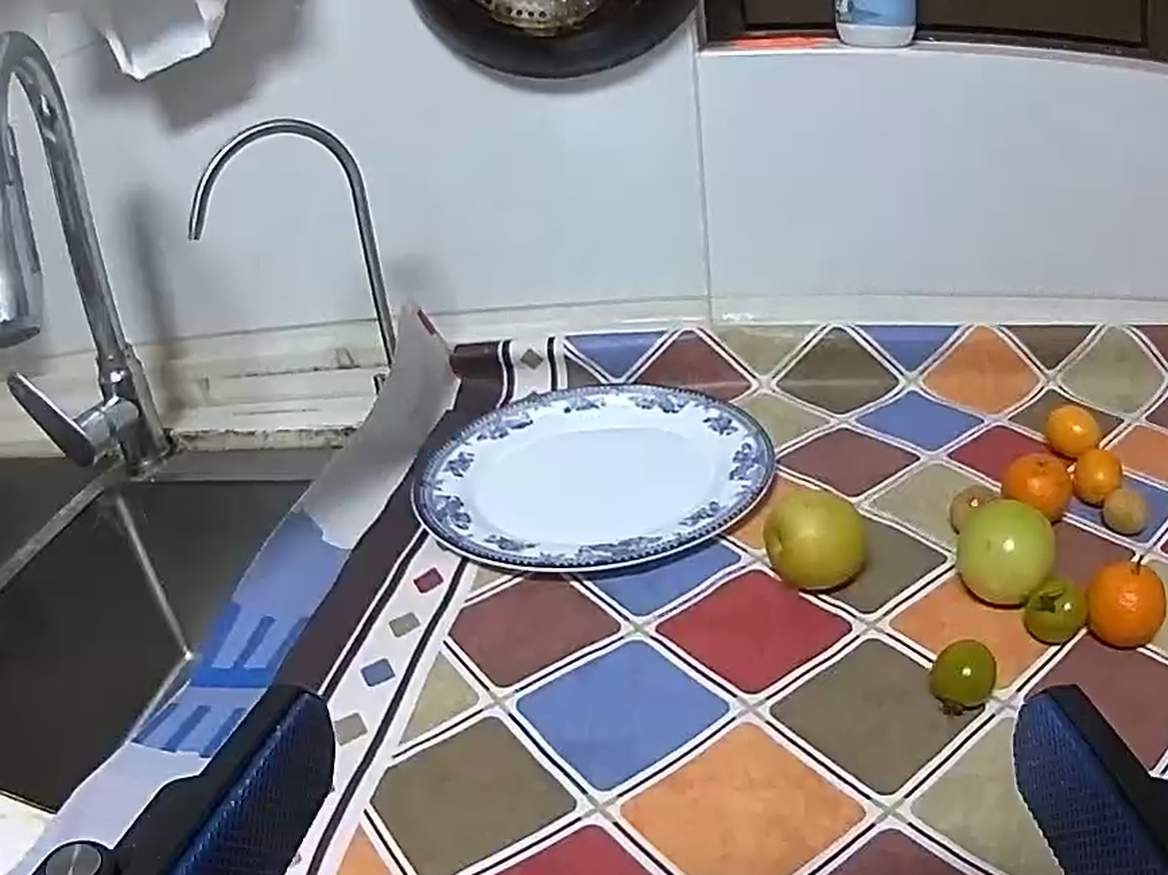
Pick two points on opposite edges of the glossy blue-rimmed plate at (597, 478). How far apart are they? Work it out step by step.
True span ≈ 21.8 cm
Edge pixels: (414, 495), (776, 463)
Span in the image = sqrt((776 - 414)^2 + (495 - 463)^2) = 363 px
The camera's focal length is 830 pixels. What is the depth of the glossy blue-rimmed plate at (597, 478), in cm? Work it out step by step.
Distance from the camera = focal length * true span / span in the image = 830 * 21.8 / 363 = 49.8 cm
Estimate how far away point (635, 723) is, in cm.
33.1
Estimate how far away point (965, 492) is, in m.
0.43
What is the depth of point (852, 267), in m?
0.59
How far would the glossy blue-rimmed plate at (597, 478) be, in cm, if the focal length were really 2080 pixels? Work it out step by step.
Distance from the camera = focal length * true span / span in the image = 2080 * 21.8 / 363 = 124.9 cm
